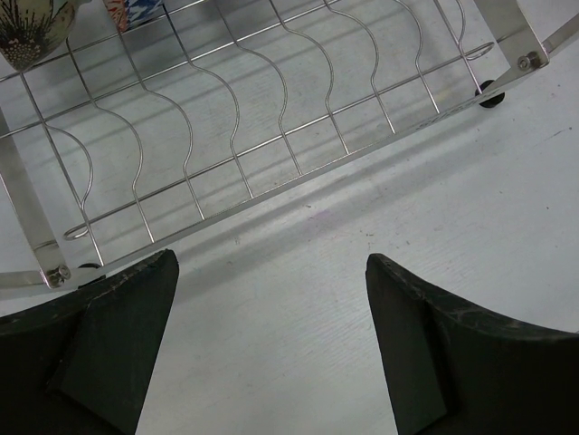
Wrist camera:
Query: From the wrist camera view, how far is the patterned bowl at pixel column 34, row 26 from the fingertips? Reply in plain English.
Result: Distance from the fingertips to the patterned bowl at pixel column 34, row 26: 203 millimeters.
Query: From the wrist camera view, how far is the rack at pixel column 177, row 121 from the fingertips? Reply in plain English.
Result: Distance from the fingertips to the rack at pixel column 177, row 121: 203 millimeters.
